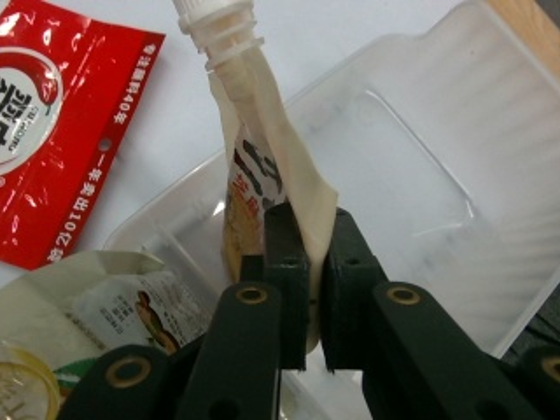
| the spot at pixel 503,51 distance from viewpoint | 20 cm. |
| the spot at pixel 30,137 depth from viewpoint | 21 cm. |
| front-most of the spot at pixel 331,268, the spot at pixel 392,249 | The spot at pixel 331,268. |
